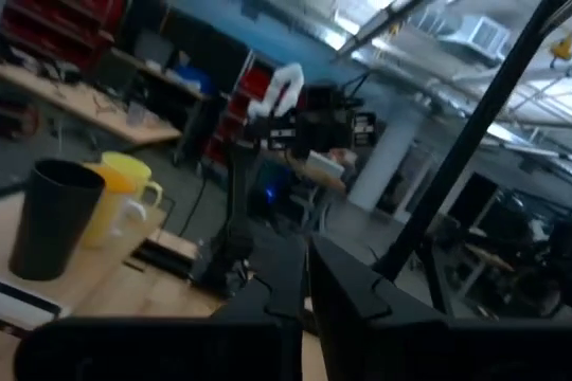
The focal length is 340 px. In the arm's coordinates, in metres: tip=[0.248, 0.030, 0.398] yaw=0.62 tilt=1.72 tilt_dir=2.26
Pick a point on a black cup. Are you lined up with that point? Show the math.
Black cup: at (65, 186)
Going straight down, the gripper lands: below the picture
Gap right in the picture ~ -0.204 m
Gap up in the picture ~ 0.246 m
Picture right, in the arm's axes = (cos(yaw), sin(yaw)) = (cos(0.62), sin(0.62)) = (0.814, 0.581)
Picture up, in the arm's axes = (-sin(yaw), cos(yaw)) = (-0.581, 0.814)
Move = gap right * picture right + gap up * picture up = -0.204 * (0.814, 0.581) + 0.246 * (-0.581, 0.814) = (-0.309, 0.082) m
New position = tip + move = (0.248, 0.030) + (-0.309, 0.082) = (-0.061, 0.112) m
Distance to move = sqrt((-0.309)**2 + 0.082**2) = 0.320 m
Lined up (within 0.02 m)? 0.320 >= 0.02, so no
